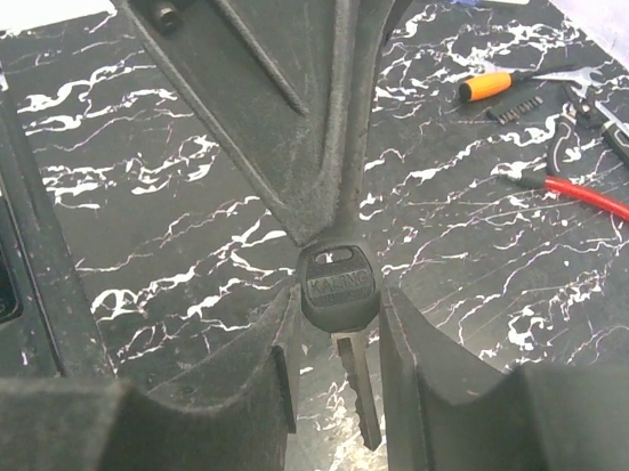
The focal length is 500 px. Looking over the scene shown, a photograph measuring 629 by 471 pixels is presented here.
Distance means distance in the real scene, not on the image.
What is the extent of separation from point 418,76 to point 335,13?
1.633 feet

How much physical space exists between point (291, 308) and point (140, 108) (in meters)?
0.480

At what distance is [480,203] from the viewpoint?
1.666ft

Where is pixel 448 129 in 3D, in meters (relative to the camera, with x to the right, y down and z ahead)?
(0.153, -0.121, 0.556)

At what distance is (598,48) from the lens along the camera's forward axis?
0.648 meters

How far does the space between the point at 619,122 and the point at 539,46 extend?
0.151 meters

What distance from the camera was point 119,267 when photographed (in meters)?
0.451

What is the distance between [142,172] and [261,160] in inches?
15.72

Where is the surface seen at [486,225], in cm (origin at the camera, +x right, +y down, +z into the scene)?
(17.6, -1.0, 49.4)

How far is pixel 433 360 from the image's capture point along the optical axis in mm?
85

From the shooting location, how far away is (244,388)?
0.077 meters

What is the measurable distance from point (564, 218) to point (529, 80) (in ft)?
0.667

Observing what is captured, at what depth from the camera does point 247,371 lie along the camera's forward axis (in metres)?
0.086

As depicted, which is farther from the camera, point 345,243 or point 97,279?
point 97,279

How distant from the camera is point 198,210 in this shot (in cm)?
48.5

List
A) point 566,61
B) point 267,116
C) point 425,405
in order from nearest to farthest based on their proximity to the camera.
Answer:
point 425,405 → point 267,116 → point 566,61

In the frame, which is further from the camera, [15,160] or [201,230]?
[15,160]

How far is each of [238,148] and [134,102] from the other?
0.462m

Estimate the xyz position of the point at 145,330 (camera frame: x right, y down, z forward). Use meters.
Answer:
(-0.140, 0.079, 0.424)

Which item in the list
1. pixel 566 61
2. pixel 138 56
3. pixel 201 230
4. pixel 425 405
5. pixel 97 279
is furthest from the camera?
pixel 566 61

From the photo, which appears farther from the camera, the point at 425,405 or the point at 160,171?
the point at 160,171

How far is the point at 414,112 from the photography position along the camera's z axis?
56.6 cm

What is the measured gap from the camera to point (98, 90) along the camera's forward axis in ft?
1.817
